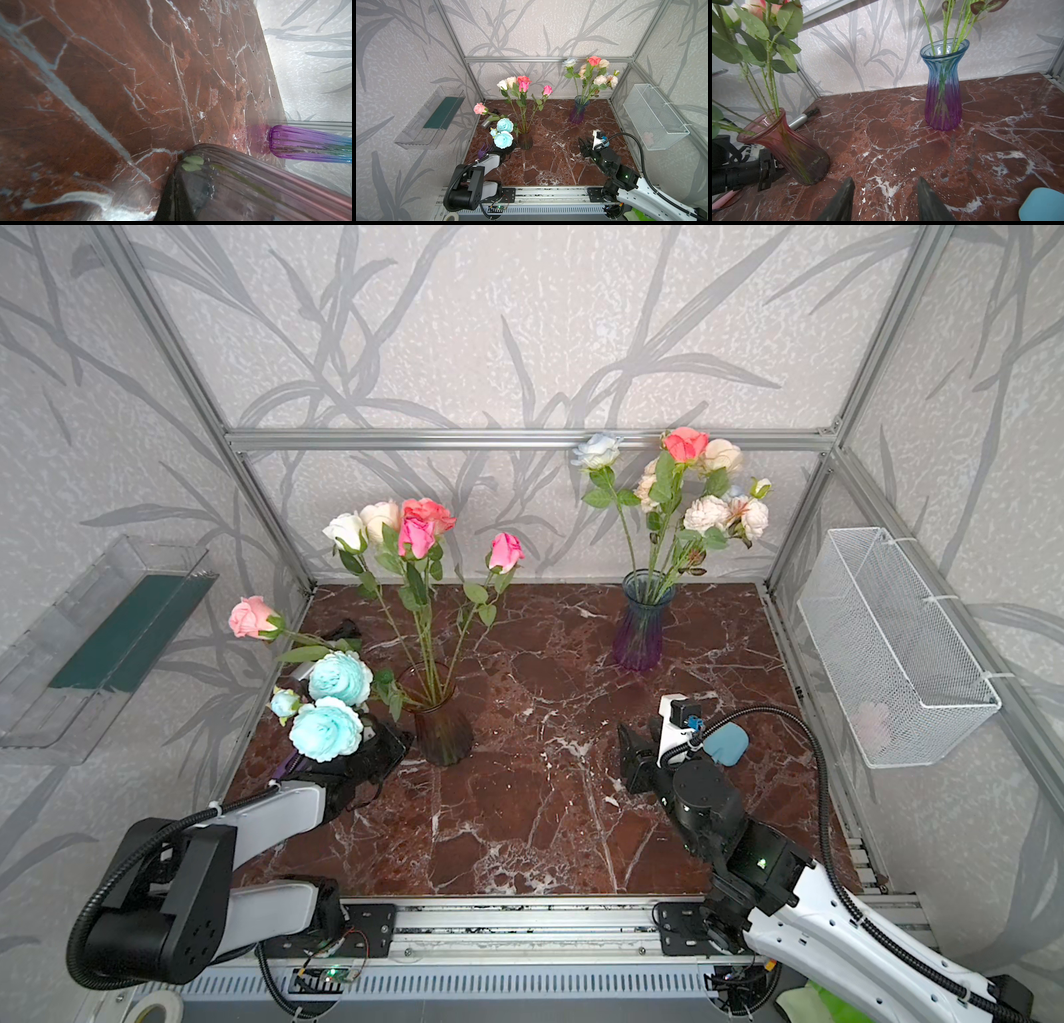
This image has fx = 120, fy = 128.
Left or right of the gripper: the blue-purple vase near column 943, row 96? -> right
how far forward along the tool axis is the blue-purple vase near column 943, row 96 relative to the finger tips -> approx. 0.247 m
